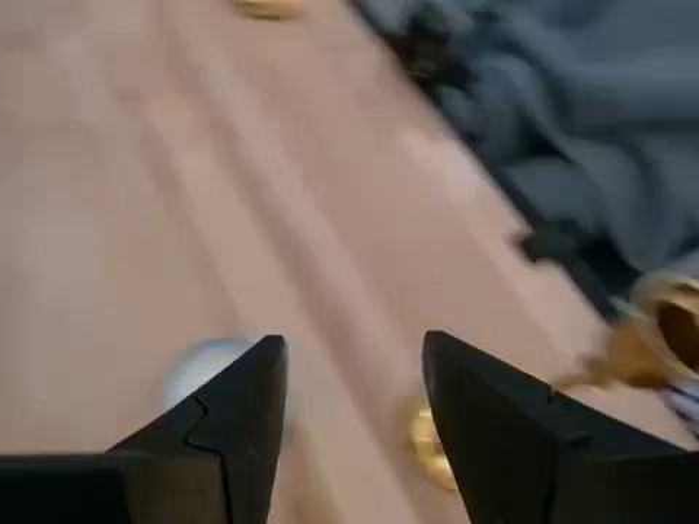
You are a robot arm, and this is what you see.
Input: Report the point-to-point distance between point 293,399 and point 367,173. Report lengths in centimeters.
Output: about 17.4 centimetres
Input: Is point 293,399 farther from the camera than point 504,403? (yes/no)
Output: yes
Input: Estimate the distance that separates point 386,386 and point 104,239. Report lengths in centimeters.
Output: about 19.2 centimetres
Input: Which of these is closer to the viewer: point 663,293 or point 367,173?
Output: point 663,293
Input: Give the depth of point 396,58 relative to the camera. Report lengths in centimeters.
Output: about 41.8 centimetres
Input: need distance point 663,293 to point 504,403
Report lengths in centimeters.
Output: about 10.3 centimetres
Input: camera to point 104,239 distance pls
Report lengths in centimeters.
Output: about 27.7 centimetres
